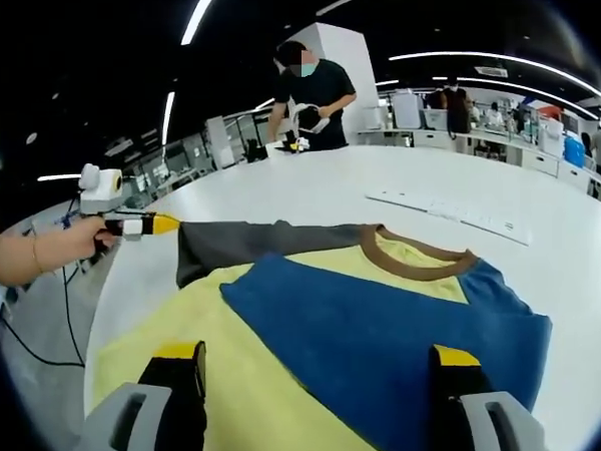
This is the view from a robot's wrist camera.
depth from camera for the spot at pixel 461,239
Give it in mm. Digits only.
206
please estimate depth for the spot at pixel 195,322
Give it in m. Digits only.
0.183
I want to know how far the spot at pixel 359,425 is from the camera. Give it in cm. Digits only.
7.8
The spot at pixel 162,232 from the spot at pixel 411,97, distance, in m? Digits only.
2.379
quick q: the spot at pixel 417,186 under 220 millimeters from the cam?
no
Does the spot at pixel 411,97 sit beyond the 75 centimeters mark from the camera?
yes
